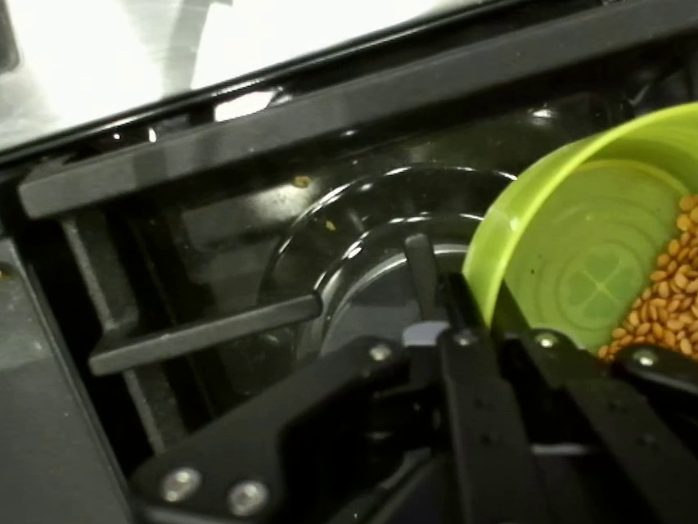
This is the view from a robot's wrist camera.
Prompt: From the camera's point of view, which is nearer: pixel (578, 94) or pixel (429, 379)?
Response: Pixel (429, 379).

Prompt: i need the depth for pixel (171, 274)
Answer in inches.
Response: 10.8 inches.

Prompt: In terms of depth, which comes first from the camera: pixel (141, 112) or pixel (512, 307)?
Response: Pixel (512, 307).

